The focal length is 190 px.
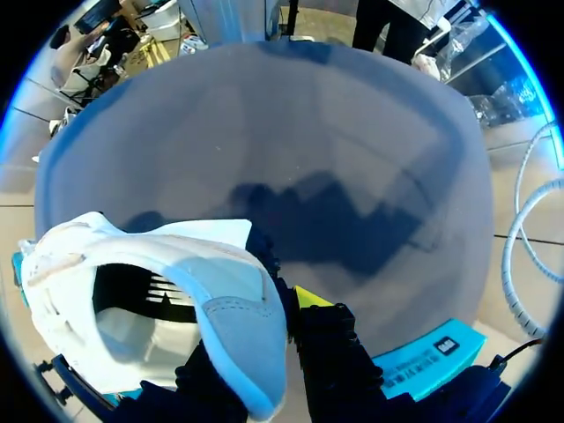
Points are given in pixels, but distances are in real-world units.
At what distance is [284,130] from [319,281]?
0.220 metres

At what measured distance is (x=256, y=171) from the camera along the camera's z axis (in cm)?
24.4

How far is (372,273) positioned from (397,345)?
208 mm

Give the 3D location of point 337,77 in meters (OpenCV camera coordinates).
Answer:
(0.099, -0.239, 0.247)

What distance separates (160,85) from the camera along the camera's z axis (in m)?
0.233

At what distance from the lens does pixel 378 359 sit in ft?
0.817

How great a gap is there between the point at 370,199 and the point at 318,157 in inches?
3.88

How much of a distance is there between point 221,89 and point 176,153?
0.414 ft

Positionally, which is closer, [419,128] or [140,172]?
[140,172]

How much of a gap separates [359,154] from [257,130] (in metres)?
0.154

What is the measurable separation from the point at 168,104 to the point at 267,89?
0.172 metres

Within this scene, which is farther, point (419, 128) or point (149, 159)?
point (419, 128)

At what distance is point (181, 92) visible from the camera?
9.29 inches

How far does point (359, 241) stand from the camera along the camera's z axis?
0.827ft

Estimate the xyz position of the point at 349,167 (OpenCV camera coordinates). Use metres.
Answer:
(0.100, -0.069, 0.250)

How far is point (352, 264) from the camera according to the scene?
9.91 inches

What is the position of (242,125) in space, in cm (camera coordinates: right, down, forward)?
(-5.4, -13.0, 24.2)

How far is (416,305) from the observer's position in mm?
260

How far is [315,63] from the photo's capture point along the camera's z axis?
0.804ft

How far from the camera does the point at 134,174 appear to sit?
0.235 meters
